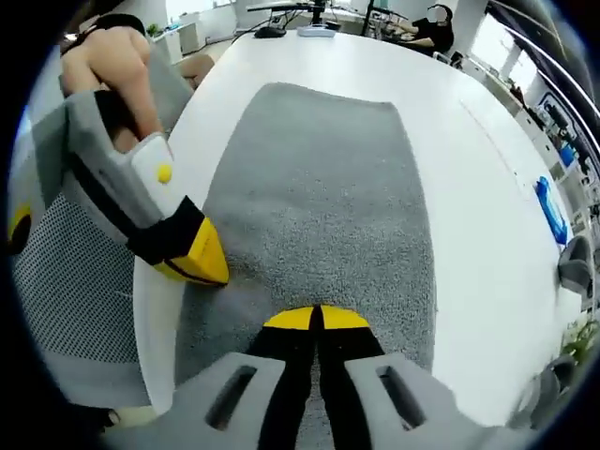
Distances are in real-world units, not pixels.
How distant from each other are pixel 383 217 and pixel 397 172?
52mm

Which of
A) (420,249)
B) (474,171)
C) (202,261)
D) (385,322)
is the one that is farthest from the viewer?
(474,171)

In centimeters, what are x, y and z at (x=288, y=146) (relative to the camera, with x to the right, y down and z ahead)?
(-2.1, -6.8, 17.8)

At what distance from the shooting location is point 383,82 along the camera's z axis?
0.922 feet

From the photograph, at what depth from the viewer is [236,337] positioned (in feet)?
0.35

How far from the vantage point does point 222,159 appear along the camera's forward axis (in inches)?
6.80

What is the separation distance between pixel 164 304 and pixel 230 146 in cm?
15.9

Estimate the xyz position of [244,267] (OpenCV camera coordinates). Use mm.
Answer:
(-46, 34, 130)

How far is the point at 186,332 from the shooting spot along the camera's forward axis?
106 millimetres

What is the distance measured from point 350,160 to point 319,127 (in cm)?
5.5

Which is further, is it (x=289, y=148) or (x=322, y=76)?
(x=322, y=76)

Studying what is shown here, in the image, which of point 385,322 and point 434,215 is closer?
point 385,322

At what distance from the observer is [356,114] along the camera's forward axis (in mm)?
205

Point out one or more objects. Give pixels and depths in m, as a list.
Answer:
- grey towel (323, 201): 0.152 m
- white table (441, 103): 0.283 m

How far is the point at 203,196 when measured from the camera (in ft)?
0.51

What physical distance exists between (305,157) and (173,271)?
137 millimetres

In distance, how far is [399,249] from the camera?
0.13 meters

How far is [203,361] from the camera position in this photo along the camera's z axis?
0.10 meters
